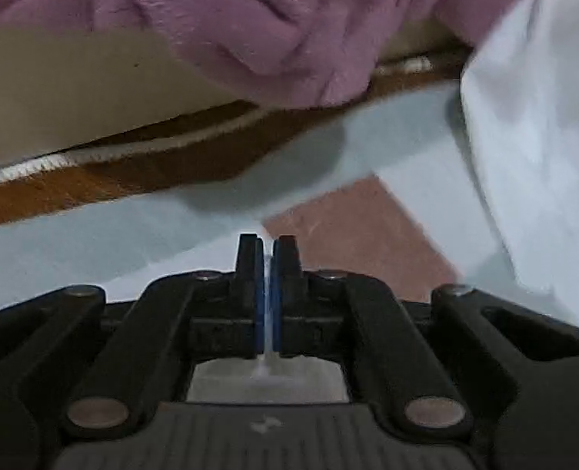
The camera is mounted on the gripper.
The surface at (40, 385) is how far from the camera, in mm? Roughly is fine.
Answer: 75 mm
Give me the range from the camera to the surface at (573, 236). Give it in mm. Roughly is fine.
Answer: 287 mm
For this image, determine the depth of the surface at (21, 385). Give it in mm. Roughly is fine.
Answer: 70 mm
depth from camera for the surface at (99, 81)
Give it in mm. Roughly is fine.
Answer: 196 mm
